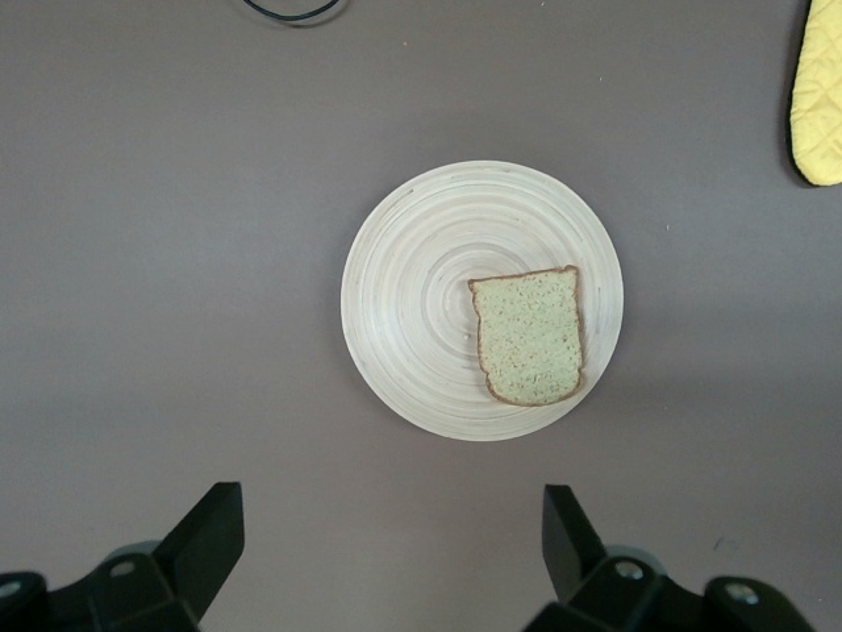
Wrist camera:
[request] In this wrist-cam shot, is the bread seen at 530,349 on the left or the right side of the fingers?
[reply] right
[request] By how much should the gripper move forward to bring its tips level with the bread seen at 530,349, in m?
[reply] 0.389
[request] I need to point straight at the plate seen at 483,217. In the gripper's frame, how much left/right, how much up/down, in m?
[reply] right by 0.074; up by 0.141
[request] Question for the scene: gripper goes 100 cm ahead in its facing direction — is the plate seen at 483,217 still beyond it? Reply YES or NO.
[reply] NO
